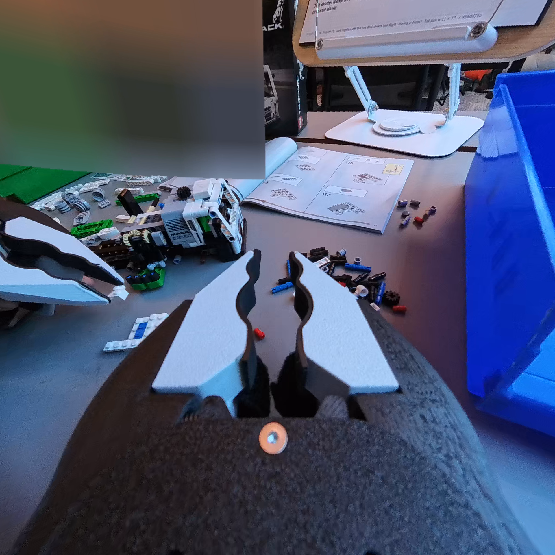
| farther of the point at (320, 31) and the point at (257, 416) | point at (320, 31) |
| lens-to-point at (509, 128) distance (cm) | 15.9 |
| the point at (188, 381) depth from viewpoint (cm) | 6.5 |
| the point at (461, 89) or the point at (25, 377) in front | point at (25, 377) |
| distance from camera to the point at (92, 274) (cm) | 20.1 |
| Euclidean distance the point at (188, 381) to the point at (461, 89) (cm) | 389.7 |
